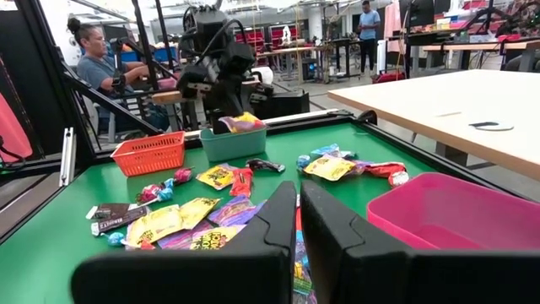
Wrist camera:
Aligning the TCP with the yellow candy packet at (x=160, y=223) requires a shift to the left.
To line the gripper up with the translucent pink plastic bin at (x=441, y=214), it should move 20.7 centimetres right and 13.8 centimetres down.
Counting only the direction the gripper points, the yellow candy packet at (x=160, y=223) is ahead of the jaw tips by 24.4 centimetres.
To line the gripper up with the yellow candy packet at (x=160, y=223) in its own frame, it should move 17.1 centimetres left and 18.4 centimetres down.
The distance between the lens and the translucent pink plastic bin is 34.4 centimetres.
